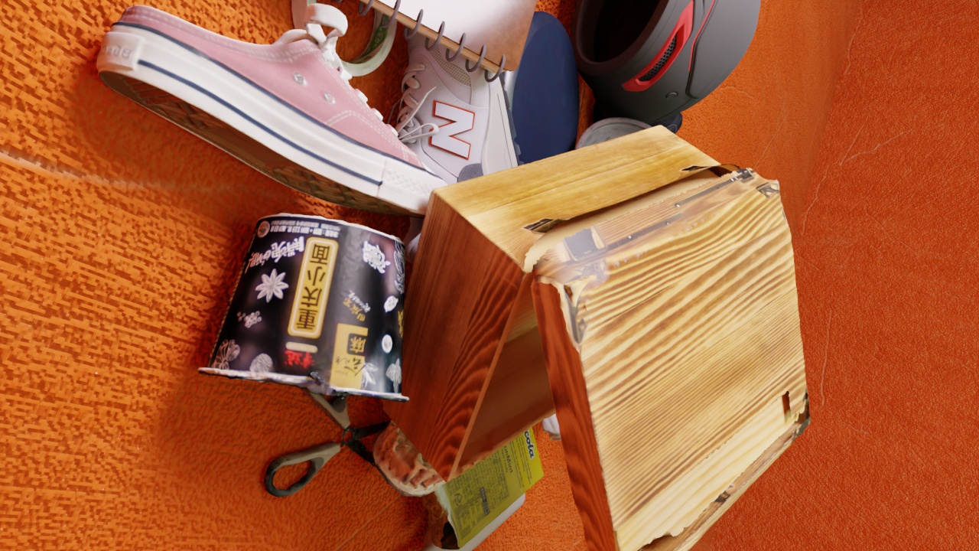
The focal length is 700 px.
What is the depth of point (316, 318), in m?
0.428
